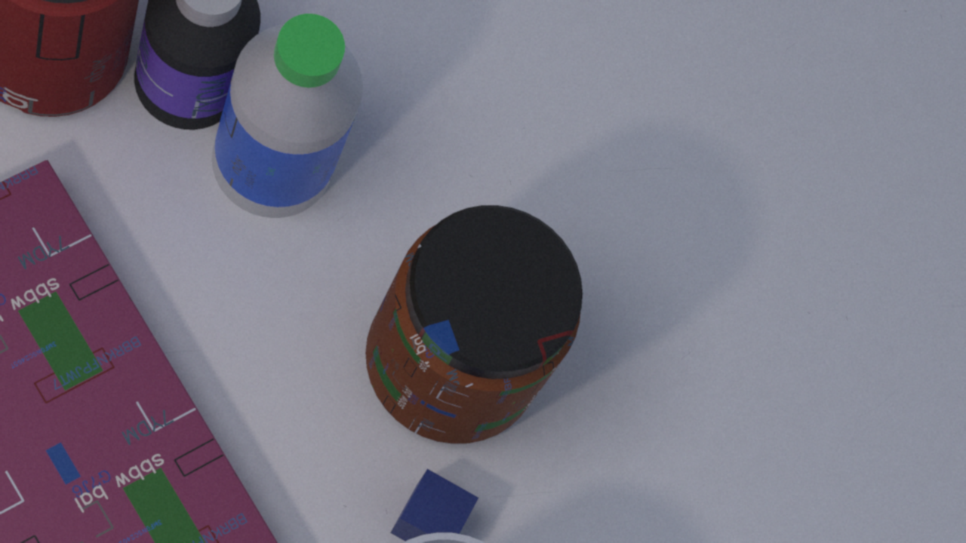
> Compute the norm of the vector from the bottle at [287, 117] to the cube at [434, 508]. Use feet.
0.6
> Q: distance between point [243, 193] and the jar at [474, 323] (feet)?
0.5
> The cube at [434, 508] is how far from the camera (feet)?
4.1
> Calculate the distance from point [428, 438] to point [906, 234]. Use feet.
0.9
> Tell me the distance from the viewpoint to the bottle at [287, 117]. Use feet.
4.0
